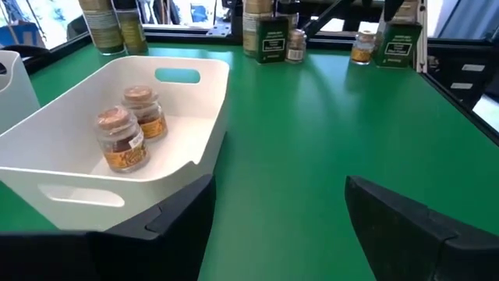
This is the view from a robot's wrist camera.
Which is nearer the fingertip pads, the white tray at <66, 183> or the spice jar at <120, 135>? Reply in plain English.
Answer:
Go with the white tray.
